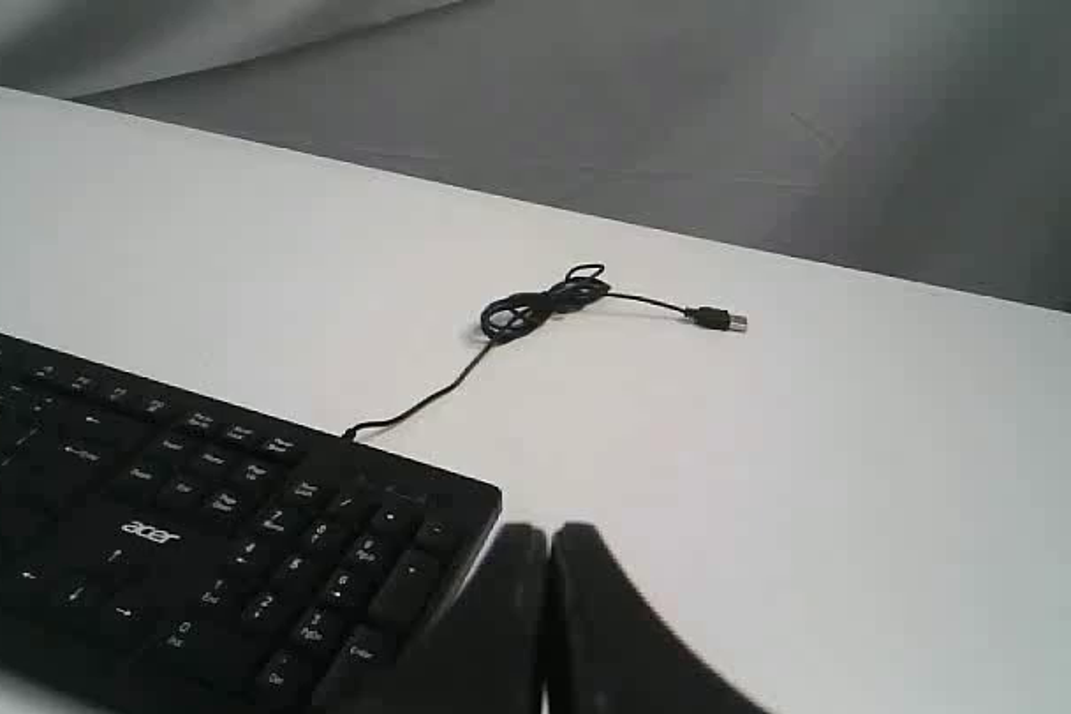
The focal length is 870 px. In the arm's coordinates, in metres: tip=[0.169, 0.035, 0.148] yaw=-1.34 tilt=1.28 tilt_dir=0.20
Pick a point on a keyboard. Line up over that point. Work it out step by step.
Keyboard: pixel (205, 549)
Where the gripper would land: below the image
Offset right in the image: about -0.102 m
Offset up in the image: about 0.142 m
Image right, in the arm's axes = (cos(yaw), sin(yaw)) = (cos(-1.34), sin(-1.34)) = (0.229, -0.973)
Image up, in the arm's axes = (-sin(yaw), cos(yaw)) = (0.973, 0.229)
Move = offset right * image right + offset up * image up = -0.102 * (0.229, -0.973) + 0.142 * (0.973, 0.229) = (0.115, 0.132) m
Target = tip + move = (0.169, 0.035) + (0.115, 0.132) = (0.284, 0.167) m
Length of the move = sqrt(0.115^2 + 0.132^2) = 0.175 m
Lined up to begin with (within 0.02 m)? 0.175 >= 0.02, so no
